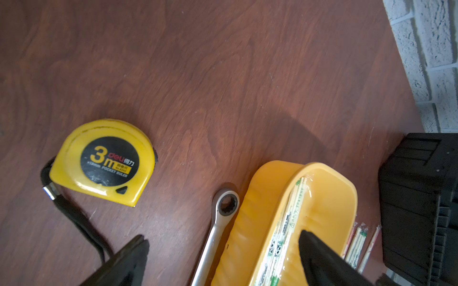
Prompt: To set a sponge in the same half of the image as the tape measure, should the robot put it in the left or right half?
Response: Left

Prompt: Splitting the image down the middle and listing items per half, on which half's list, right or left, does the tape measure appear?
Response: Left

